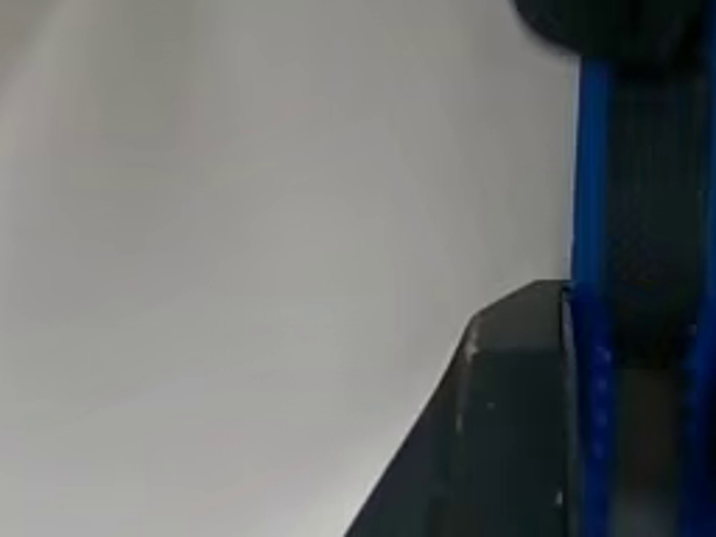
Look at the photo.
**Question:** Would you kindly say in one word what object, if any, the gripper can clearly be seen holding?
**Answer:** Nothing

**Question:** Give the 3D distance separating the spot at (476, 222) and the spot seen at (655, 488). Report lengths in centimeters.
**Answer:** 4.1 cm

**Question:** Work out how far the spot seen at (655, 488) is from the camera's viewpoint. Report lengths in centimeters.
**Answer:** 9.0 cm

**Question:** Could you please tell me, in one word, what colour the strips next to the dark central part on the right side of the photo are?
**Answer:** Blue

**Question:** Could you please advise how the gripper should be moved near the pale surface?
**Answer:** Move it slowly and gently so that its hard edges don't scrape the surface.

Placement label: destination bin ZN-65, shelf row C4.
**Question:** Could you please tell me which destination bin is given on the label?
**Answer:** Bin ZN-65

